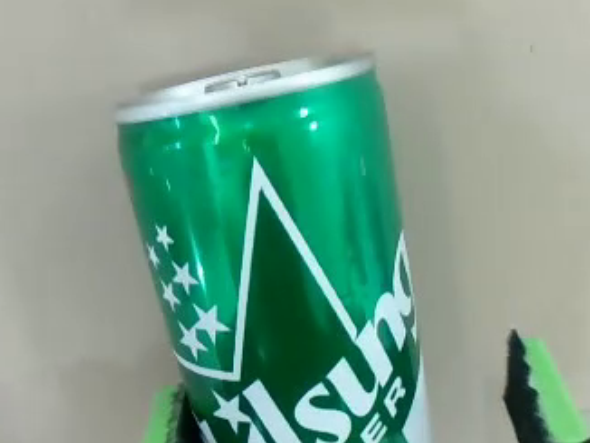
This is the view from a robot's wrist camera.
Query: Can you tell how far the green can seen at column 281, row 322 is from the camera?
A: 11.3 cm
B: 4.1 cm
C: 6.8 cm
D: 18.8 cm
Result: A
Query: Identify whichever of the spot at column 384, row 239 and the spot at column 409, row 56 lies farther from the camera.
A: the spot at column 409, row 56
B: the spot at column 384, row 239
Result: A
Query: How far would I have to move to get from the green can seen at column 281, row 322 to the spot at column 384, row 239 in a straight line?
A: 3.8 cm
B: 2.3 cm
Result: B
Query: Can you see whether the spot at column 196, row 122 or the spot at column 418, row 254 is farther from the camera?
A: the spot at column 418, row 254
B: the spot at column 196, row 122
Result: A
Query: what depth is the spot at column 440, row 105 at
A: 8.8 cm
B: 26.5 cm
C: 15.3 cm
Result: C
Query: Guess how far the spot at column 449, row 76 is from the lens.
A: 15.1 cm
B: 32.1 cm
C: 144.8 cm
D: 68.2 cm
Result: A
